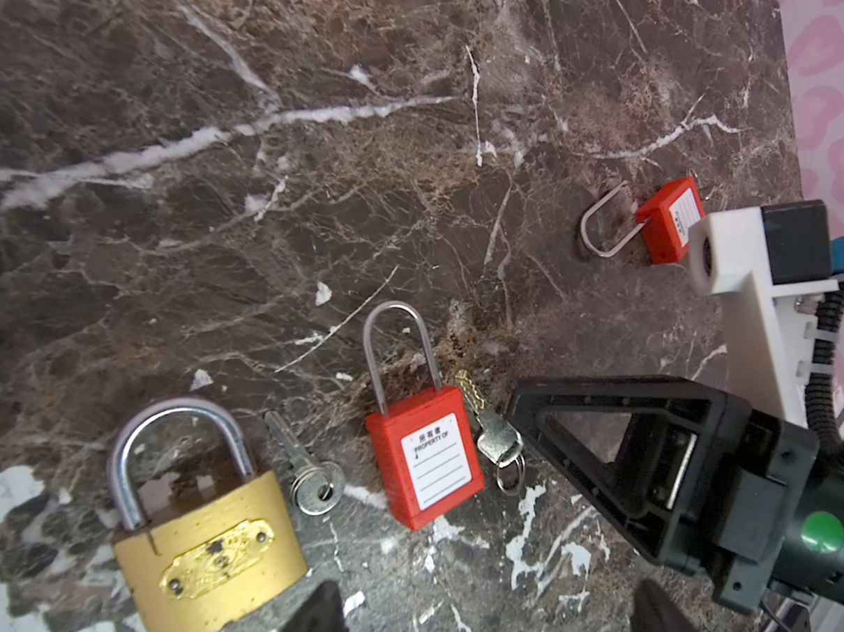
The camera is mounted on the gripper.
When passing the brass padlock located at (206, 564) over to the red padlock located at (420, 428), does the object travel leftward in the photo? Format: JSON
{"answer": "no"}
Which direction should a lid resting on the red padlock located at (420, 428) be shifted in the image to cover the brass padlock located at (206, 564) instead, right or left? Format: JSON
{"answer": "left"}
